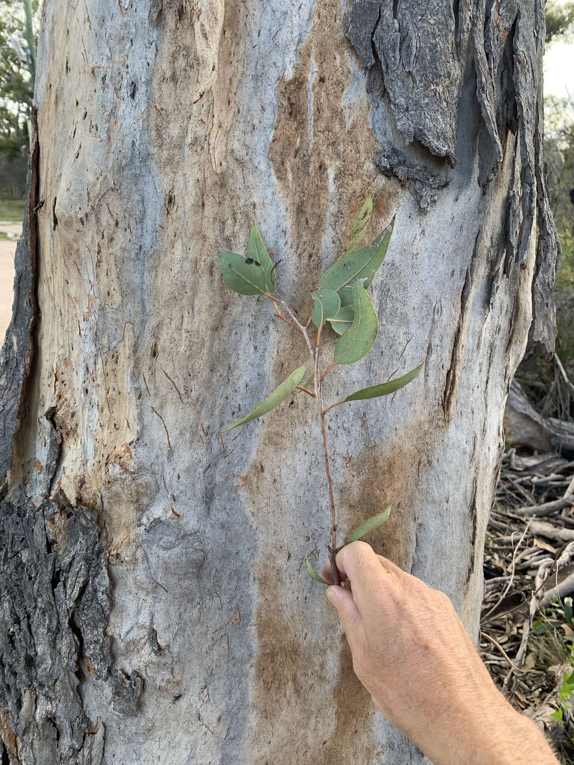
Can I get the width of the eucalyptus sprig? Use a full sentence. Edge to edge, the eucalyptus sprig spans 16.1 cm.
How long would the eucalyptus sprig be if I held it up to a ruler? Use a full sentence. From one end to the other, the eucalyptus sprig is roughly 30.0 cm.
